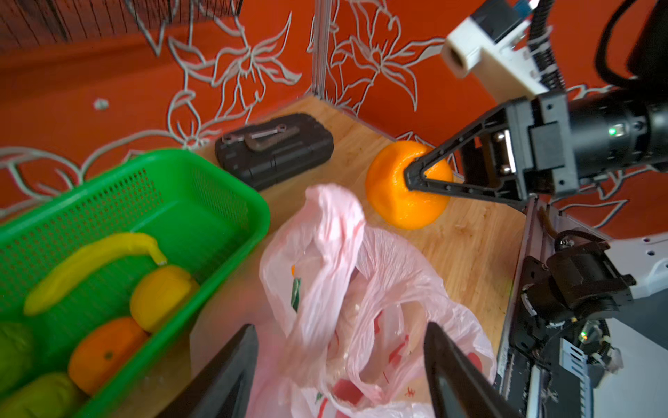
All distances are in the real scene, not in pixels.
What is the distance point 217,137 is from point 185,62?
7.06 inches

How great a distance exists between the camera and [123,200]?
0.384m

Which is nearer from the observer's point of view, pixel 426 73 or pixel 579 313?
pixel 579 313

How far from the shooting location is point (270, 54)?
637 millimetres

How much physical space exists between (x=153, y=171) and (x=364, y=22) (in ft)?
2.037

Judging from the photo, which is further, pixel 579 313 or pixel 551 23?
pixel 551 23

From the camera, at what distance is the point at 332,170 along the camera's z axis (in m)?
0.582

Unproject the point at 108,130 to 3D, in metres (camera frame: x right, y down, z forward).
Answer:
(-0.431, -0.123, 0.436)

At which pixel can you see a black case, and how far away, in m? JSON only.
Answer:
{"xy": [275, 159], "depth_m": 0.478}

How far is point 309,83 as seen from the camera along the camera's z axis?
32.07 inches

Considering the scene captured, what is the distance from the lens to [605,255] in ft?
1.070

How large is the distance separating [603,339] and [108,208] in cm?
84.7

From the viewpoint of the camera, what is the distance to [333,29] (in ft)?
2.339

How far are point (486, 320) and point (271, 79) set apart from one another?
74.3 cm

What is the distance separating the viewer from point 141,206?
1.346 feet

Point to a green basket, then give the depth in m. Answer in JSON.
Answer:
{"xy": [159, 154], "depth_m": 0.406}

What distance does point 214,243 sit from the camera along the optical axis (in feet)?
1.362

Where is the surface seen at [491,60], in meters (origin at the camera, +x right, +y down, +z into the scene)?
(0.120, -0.103, 0.184)

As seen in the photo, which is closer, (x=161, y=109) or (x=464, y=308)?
(x=464, y=308)

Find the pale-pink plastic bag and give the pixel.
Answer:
(365, 289)
